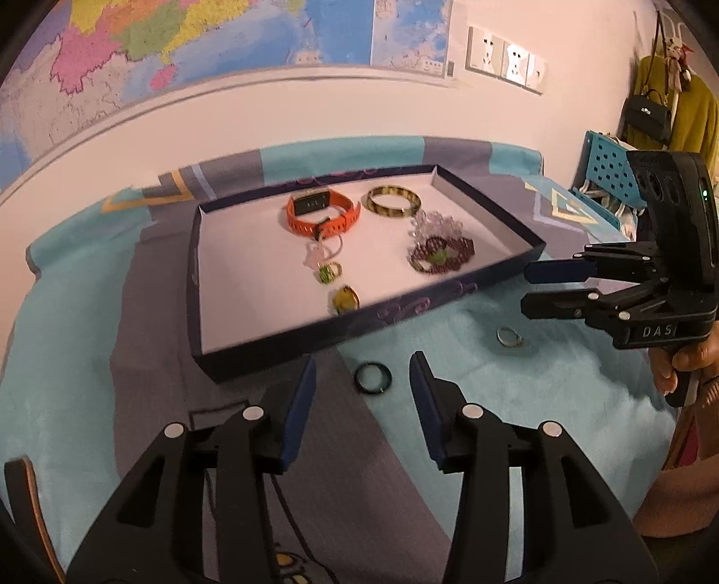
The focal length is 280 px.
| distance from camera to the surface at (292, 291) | 19.8cm. |
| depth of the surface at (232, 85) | 24.3cm. |
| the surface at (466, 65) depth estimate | 32.7cm. |
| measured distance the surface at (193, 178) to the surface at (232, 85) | 13.0cm. |
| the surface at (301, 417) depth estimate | 8.9cm. |
